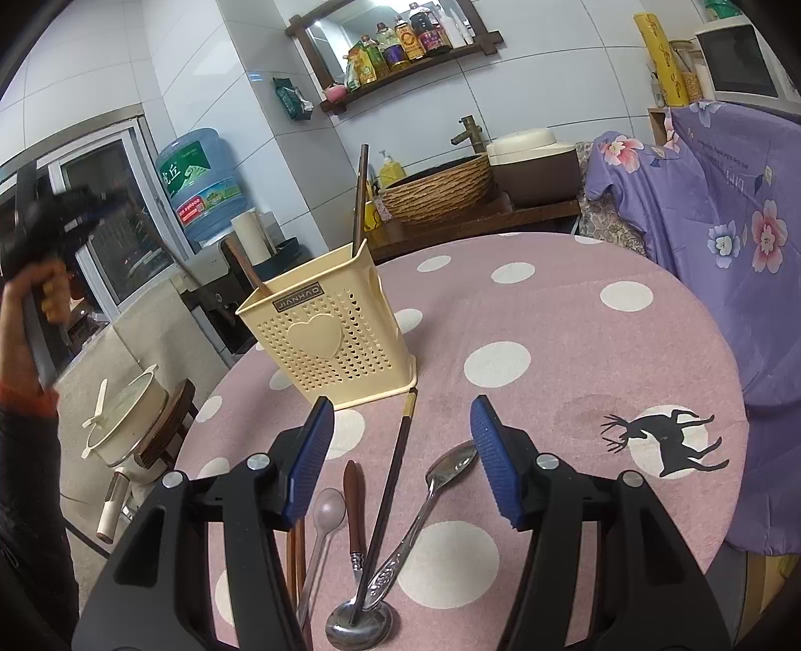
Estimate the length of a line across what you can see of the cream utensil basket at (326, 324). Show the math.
Physical span ≈ 16.8 cm
Opposite edges: (297, 267), (354, 405)
Span in the image = sqrt((354 - 297)^2 + (405 - 267)^2) = 149 px
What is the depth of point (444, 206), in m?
0.808
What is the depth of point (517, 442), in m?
0.091
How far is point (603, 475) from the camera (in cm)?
16.3
